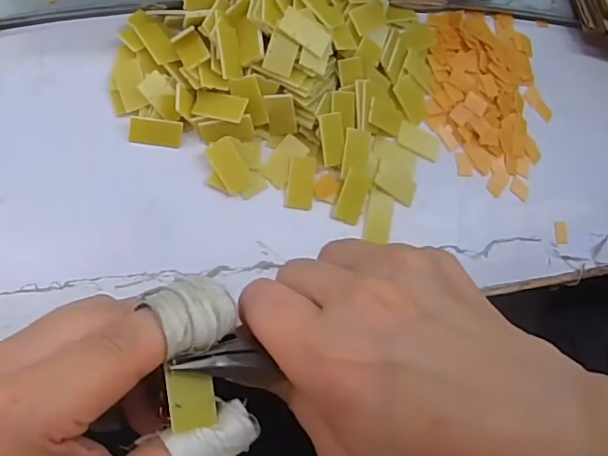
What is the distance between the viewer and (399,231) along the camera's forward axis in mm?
334

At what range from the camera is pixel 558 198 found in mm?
375

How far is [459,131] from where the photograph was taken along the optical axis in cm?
35.0

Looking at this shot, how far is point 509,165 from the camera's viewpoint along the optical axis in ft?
1.188

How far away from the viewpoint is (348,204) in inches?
12.70

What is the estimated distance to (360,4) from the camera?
1.052 feet

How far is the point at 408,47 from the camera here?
0.350m

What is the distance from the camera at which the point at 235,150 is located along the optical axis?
30.5 centimetres

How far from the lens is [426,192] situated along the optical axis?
0.342 meters

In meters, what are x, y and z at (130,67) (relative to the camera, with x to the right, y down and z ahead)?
(-0.091, -0.090, 0.296)
